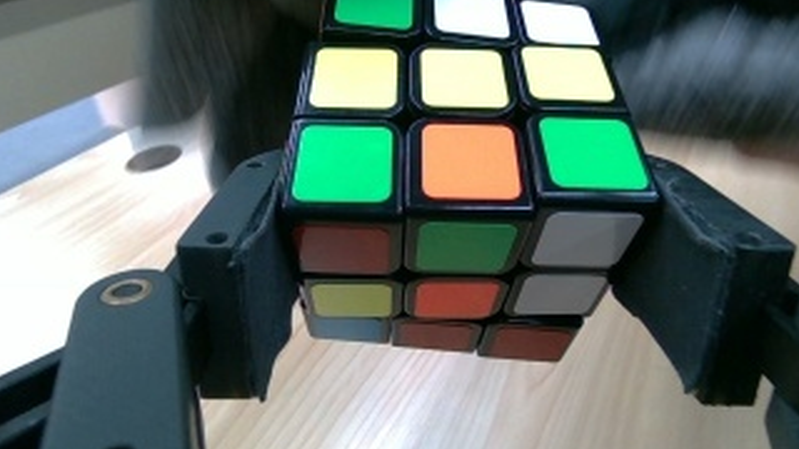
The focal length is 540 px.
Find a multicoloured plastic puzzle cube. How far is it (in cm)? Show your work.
Position in the image: (470, 198)
Endpoints: (287, 151), (655, 191)
Apparent span = sqrt((655 - 287)^2 + (191 - 151)^2) = 370 px
Actual span ≈ 5.6 cm
Distance from the camera = focal length * actual span / apparent span = 540 * 5.6 / 370 = 8.2 cm
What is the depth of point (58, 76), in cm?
155.2
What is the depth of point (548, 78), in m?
0.097
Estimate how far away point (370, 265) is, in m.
0.089
